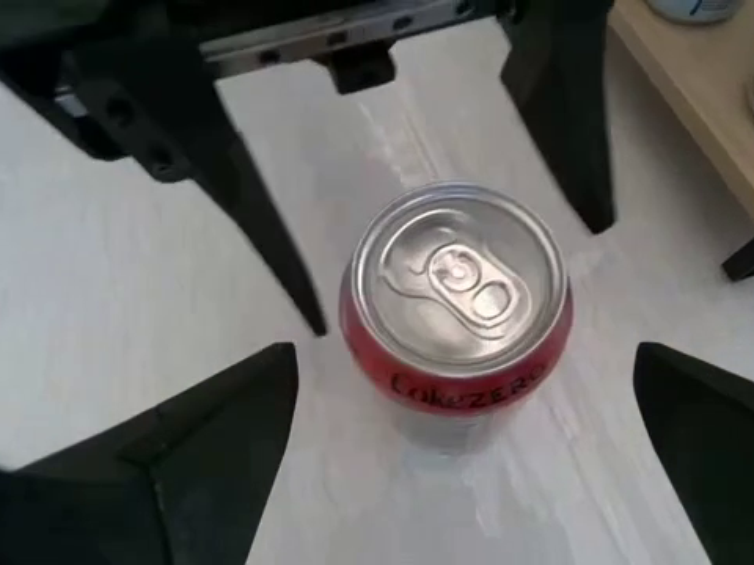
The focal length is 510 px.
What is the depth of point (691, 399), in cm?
8.8
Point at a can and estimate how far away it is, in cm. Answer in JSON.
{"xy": [454, 300], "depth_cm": 12.6}
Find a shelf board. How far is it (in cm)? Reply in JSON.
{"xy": [699, 60], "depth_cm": 26.0}
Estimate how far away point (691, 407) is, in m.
0.09
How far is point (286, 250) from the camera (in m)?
0.13
